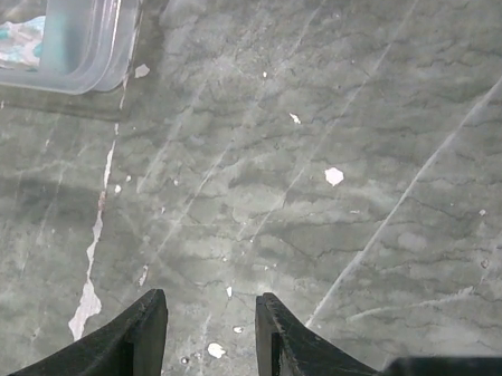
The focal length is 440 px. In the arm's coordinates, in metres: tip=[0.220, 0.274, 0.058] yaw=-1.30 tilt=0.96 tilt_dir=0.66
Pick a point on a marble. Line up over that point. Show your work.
Marble: pixel (432, 92)
Spot straight below the gripper: (272, 285)
Offset right in the picture ≈ 0.063 m
Offset up in the picture ≈ 0.075 m
Picture right, in the arm's axes = (cos(yaw), sin(yaw)) = (cos(-1.30), sin(-1.30)) = (0.267, -0.964)
Picture up, in the arm's axes = (-sin(yaw), cos(yaw)) = (0.964, 0.267)
Move = offset right × picture right + offset up × picture up = 0.063 × (0.267, -0.964) + 0.075 × (0.964, 0.267) = (0.089, -0.041) m
New position = tip + move = (0.220, 0.274) + (0.089, -0.041) = (0.309, 0.233) m
Length of the move = √(0.089² + (-0.041)²) = 0.098 m
Lined up before moving (within 0.02 m)? 0.098 ≥ 0.02, so no
